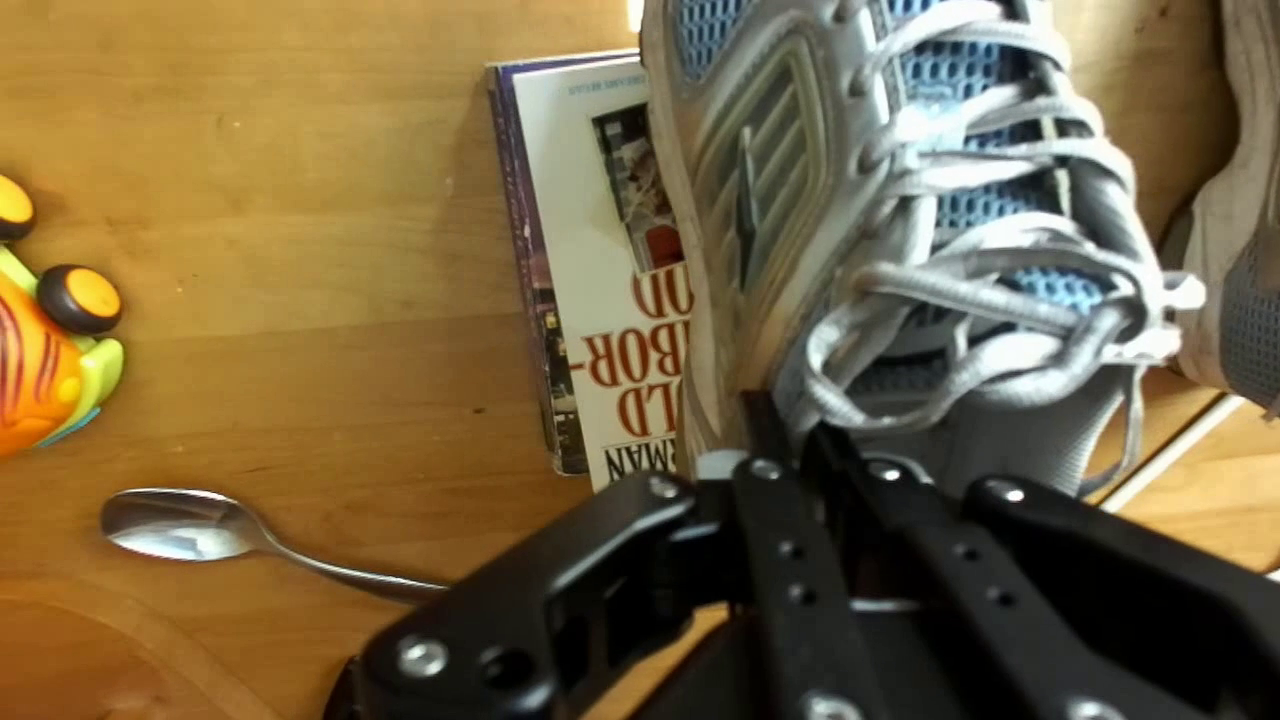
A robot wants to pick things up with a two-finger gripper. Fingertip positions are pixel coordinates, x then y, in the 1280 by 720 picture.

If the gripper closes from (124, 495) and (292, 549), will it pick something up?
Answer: No

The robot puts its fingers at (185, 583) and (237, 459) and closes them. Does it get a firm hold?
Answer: Yes

